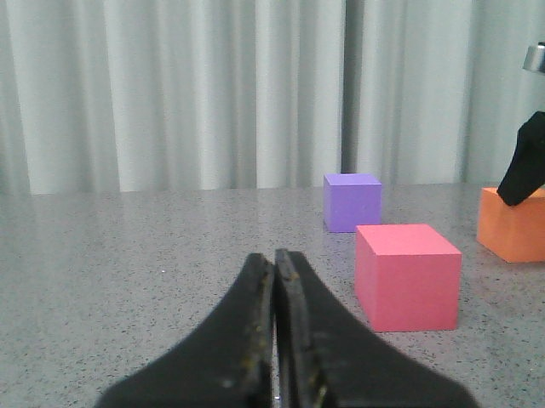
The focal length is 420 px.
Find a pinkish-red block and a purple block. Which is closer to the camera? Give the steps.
Pinkish-red block: at (407, 265), depth ≈ 29.2 cm
Purple block: at (351, 195), depth ≈ 49.1 cm
Comparison: 29.2 < 49.1
Answer: pinkish-red block
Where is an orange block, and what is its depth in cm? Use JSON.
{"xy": [512, 231], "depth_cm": 41.0}
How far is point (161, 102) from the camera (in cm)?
69.9
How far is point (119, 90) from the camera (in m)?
0.668
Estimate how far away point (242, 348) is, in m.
0.063
